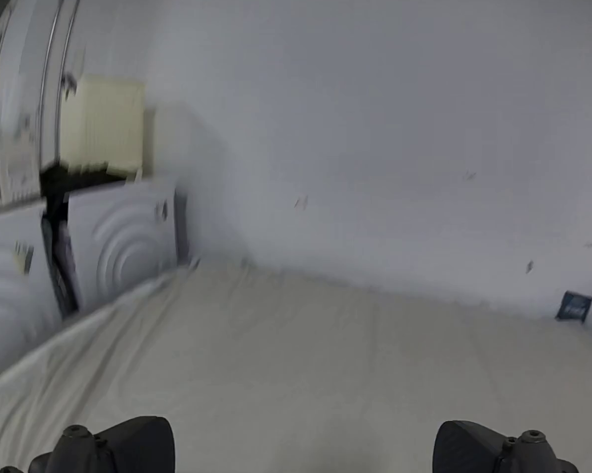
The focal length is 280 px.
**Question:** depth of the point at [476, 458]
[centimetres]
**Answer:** Depth: 5.4 cm.

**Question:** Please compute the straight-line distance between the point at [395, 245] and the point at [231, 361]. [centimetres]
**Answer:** Approximately 78.2 cm.

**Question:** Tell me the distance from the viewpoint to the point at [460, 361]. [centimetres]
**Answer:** Depth: 57.5 cm.

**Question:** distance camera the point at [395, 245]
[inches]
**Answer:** 42.4 in from the camera.

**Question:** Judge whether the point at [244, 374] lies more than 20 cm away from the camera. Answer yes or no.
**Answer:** yes

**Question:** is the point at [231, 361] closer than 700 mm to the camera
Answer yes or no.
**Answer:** yes

